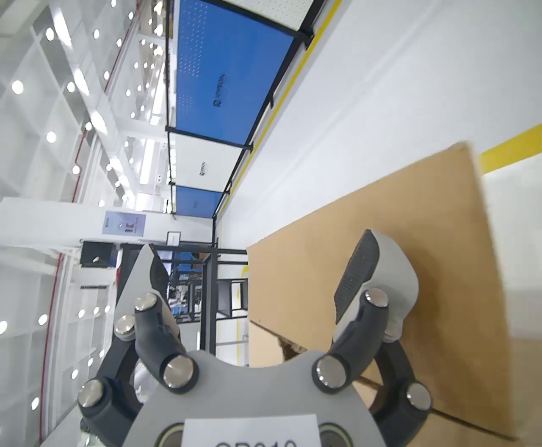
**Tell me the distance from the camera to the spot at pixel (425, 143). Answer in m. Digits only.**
0.81

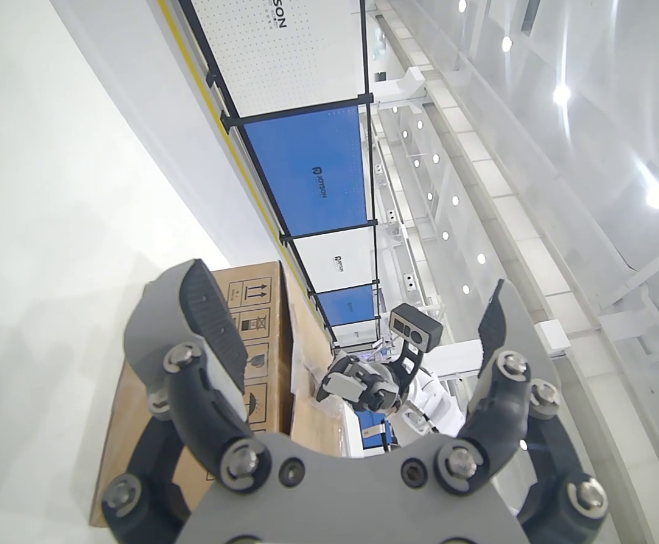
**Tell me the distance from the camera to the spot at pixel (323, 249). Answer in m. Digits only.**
3.90

